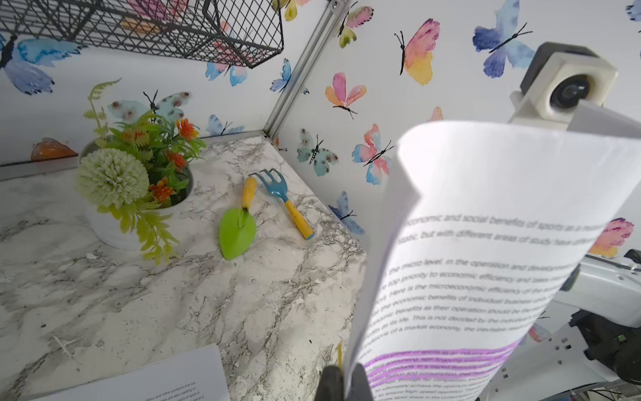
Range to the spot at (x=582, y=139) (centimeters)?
About 7.0cm
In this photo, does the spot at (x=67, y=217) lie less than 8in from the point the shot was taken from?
No
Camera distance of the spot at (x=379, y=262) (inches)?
About 2.8in
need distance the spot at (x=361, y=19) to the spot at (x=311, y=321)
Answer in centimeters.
About 68.5cm
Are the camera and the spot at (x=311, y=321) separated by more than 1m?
No
